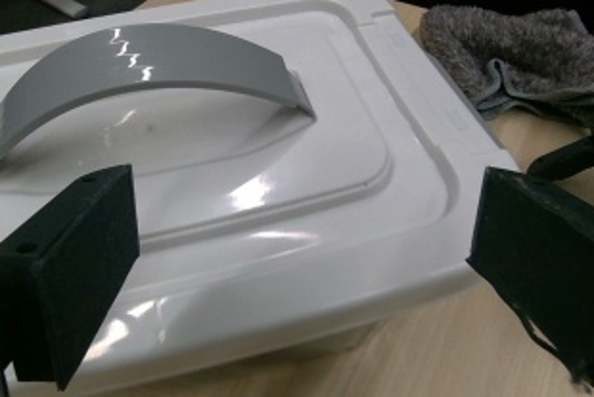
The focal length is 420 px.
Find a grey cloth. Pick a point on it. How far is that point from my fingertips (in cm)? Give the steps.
Where the fingertips would meet: at (303, 194), depth ≈ 11.4 cm
Grey cloth: at (525, 62), depth ≈ 32.0 cm
Forward = object depth - fingertip depth = 32.0 - 11.4 = 20.6 cm
Right of the fingertips ≈ 19.0 cm
Down from the fingertips ≈ -8.9 cm
Distance = sqrt(forward^2 + right^2 + down^2) = sqrt(20.6^2 + 19.0^2 + (-8.9)^2) = 29.4 cm
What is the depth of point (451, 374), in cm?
21.9
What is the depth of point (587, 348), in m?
0.06
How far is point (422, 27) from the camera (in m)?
0.35
